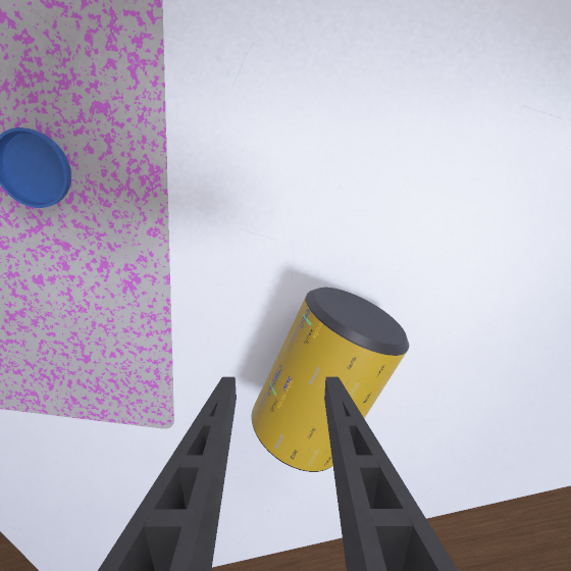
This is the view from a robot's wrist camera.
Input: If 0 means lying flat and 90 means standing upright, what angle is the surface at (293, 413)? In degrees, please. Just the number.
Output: 28
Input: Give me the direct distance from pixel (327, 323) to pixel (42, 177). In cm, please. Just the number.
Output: 22.4
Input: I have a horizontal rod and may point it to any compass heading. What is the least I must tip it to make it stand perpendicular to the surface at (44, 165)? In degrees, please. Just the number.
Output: 90
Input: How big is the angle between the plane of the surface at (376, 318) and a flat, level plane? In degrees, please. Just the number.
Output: 90
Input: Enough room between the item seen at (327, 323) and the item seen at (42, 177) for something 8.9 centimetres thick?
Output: yes
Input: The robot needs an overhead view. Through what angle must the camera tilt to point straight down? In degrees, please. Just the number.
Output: 21
